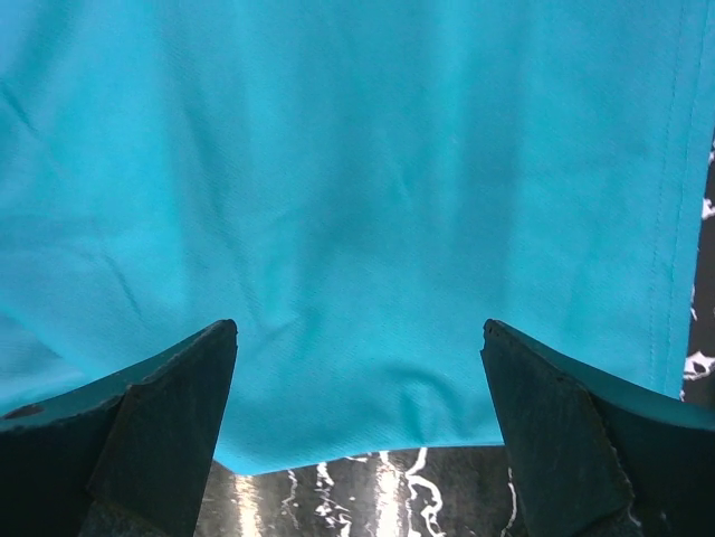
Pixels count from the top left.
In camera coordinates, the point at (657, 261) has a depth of 0.20 metres.
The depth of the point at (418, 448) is 0.23 metres.
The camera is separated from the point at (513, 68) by 0.17 metres.
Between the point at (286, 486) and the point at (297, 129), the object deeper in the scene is the point at (286, 486).
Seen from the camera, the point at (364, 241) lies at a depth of 0.19 metres.
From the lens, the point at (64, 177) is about 0.18 metres away.
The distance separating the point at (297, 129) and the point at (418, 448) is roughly 0.17 metres.
